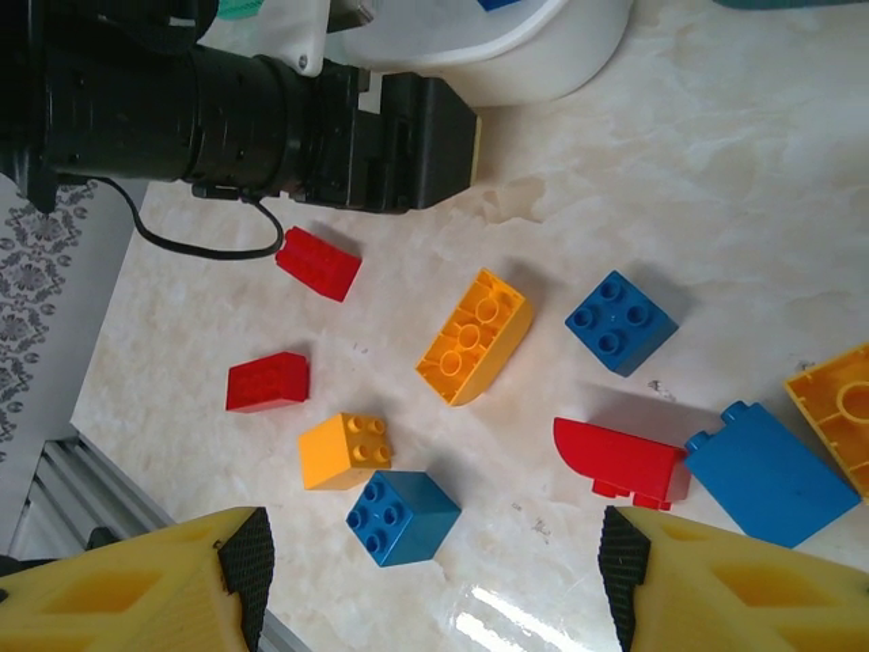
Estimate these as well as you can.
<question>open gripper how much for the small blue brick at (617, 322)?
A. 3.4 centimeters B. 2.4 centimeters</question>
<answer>A. 3.4 centimeters</answer>
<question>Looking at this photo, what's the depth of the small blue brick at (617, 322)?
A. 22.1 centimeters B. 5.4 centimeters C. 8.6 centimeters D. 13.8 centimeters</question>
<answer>A. 22.1 centimeters</answer>
